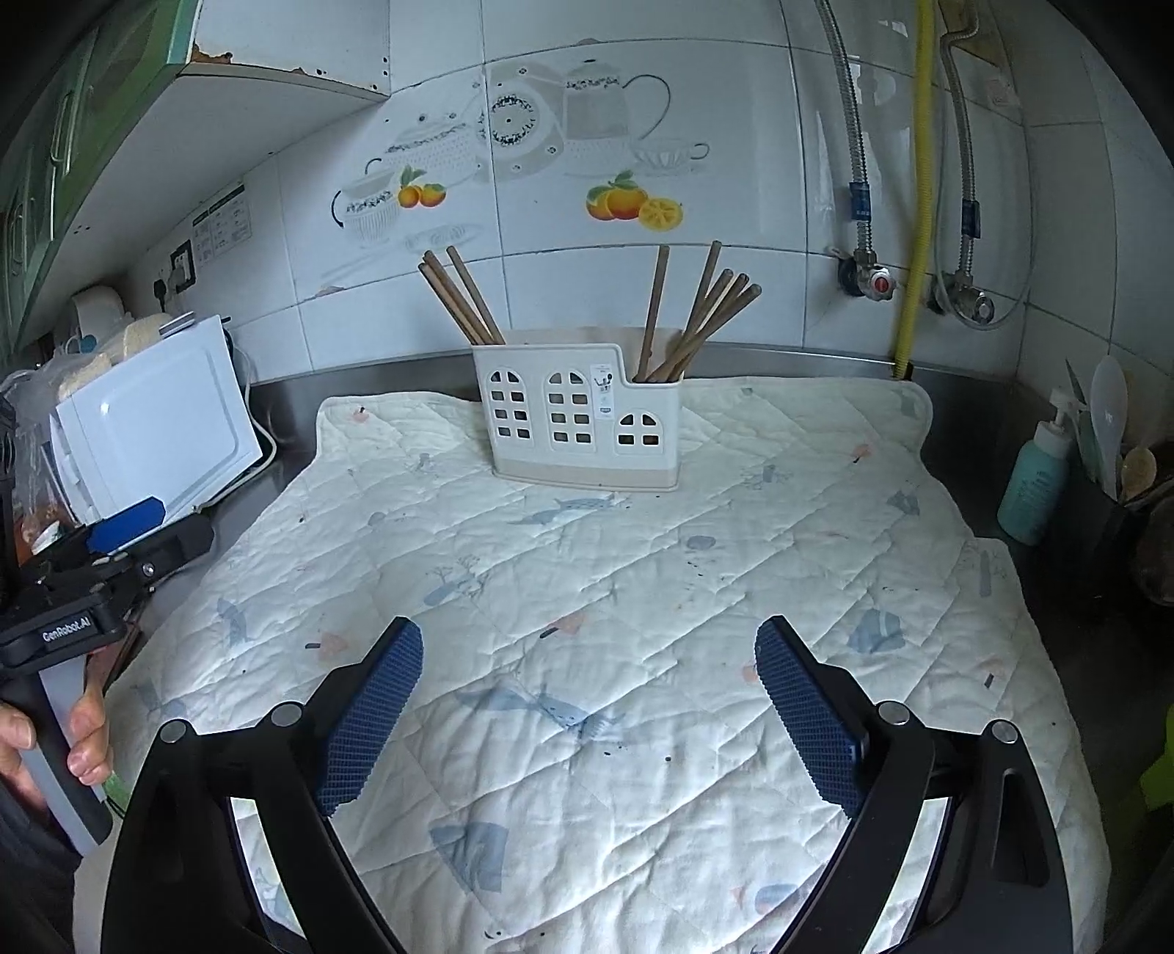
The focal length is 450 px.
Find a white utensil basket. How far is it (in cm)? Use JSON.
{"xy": [569, 419], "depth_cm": 40.5}
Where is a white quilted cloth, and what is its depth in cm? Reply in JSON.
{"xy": [588, 773], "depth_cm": 20.3}
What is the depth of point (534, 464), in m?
0.444
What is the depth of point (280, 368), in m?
0.574
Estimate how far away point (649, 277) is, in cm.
43.2
